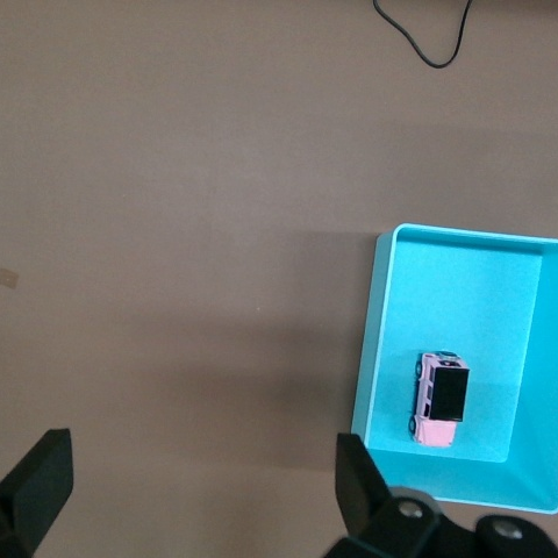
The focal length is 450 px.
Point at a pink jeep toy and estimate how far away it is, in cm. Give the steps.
Location: (442, 372)
Opposite edges: (433, 445), (444, 352)
Apparent size = √((444 − 433)² + (445 − 352)²) = 94 px
True size ≈ 12.5 cm
Distance from the camera = focal length × true size / apparent size = 450 × 12.5 / 94 = 59.8 cm
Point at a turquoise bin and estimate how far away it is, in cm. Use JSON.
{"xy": [512, 302], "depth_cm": 60.2}
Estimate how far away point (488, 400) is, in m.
0.617
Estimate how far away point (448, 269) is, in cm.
60.1
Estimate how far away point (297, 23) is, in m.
0.581
